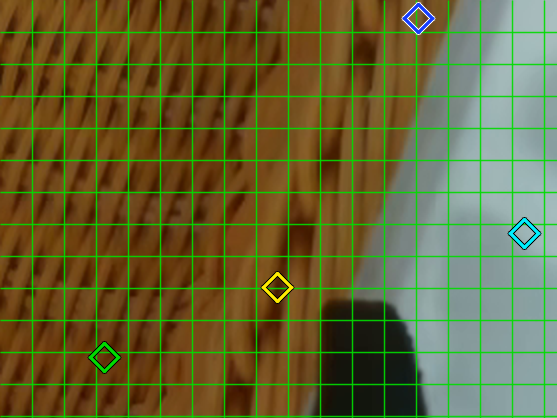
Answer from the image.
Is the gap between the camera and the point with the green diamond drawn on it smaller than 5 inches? nope
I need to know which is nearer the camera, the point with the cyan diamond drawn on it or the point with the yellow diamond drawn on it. The point with the yellow diamond drawn on it sits closer.
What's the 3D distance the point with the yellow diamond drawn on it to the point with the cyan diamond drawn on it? Somewhere around 3.2 inches.
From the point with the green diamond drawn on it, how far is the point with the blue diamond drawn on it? It comes to 4.9 inches.
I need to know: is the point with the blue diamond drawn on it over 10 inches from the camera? nope
